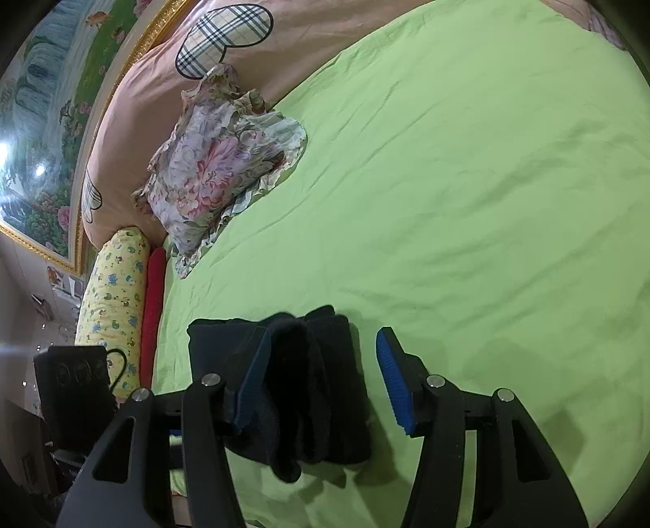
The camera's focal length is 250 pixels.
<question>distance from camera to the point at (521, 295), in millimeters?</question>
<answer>121 mm.</answer>
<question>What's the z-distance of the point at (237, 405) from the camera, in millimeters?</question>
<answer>69 mm.</answer>
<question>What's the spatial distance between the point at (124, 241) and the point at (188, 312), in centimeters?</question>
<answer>38.7 cm.</answer>
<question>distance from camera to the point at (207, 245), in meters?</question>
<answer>0.505 m.</answer>
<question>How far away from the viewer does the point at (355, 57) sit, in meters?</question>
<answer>0.328 m.</answer>
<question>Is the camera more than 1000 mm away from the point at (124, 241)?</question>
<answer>Nope.</answer>
